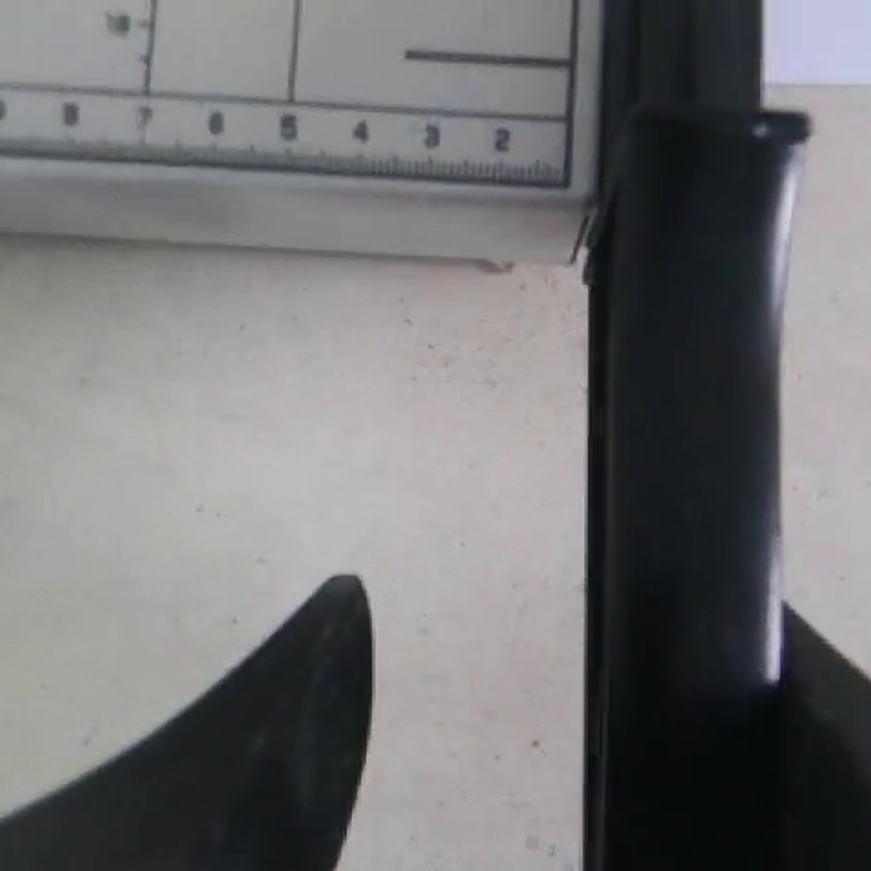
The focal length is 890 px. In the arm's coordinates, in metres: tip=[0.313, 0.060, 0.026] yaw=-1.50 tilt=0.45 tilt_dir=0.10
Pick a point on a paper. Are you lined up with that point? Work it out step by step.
Paper: at (821, 40)
Spot straight below the gripper: (535, 595)
Error right in the picture: about 0.050 m
Error up in the picture: about 0.104 m
Picture right, in the arm's axes = (cos(yaw), sin(yaw)) = (cos(-1.50), sin(-1.50)) = (0.071, -0.997)
Picture up, in the arm's axes = (-sin(yaw), cos(yaw)) = (0.997, 0.071)
Move = error right * picture right + error up * picture up = 0.050 * (0.071, -0.997) + 0.104 * (0.997, 0.071) = (0.107, -0.042) m
Target = tip + move = (0.313, 0.060) + (0.107, -0.042) = (0.420, 0.018) m
Distance to move = sqrt(0.107^2 + (-0.042)^2) = 0.115 m
Lined up (within 0.02 m)? 0.115 >= 0.02, so no
